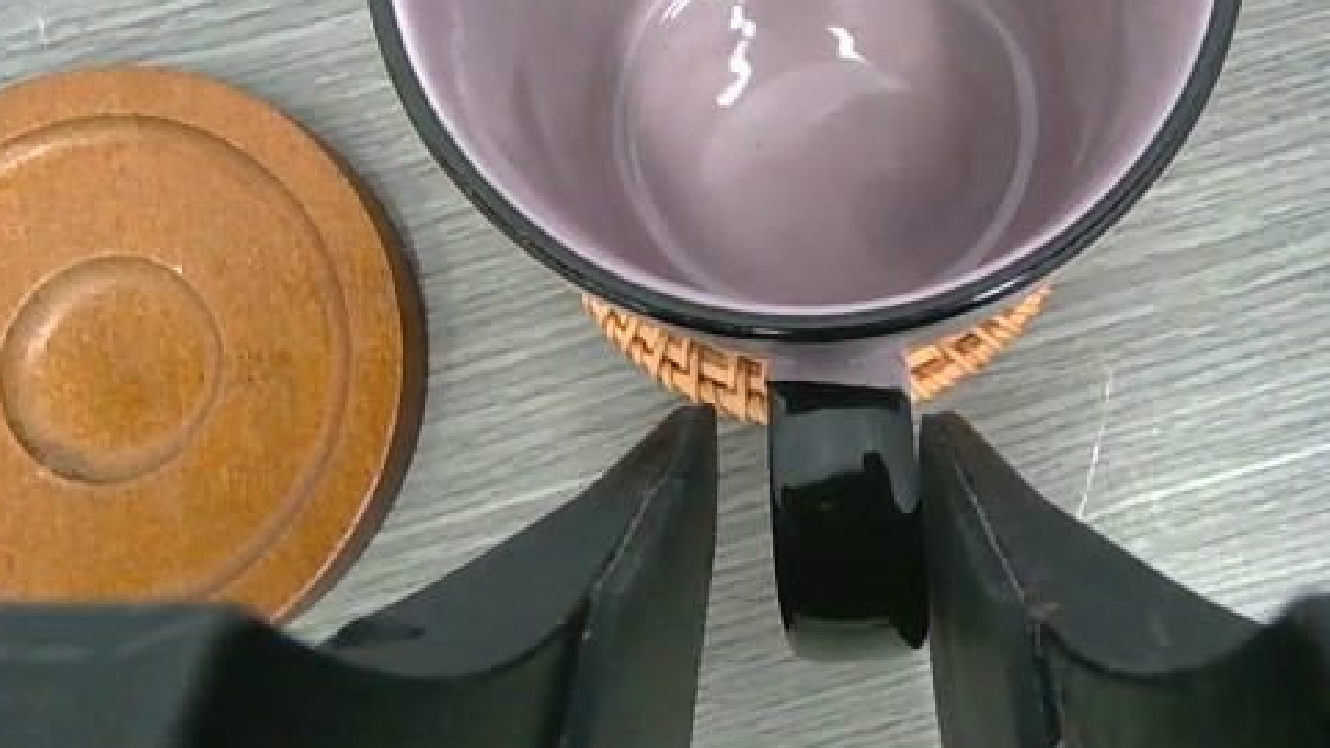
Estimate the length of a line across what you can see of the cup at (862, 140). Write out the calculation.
True size ≈ 7.3 cm
Opposite edges: (426, 140), (1182, 140)
Size in pixels = 1182 − 426 = 756 px
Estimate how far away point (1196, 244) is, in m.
0.195
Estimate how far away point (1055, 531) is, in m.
0.098
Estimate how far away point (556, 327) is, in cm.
19.7
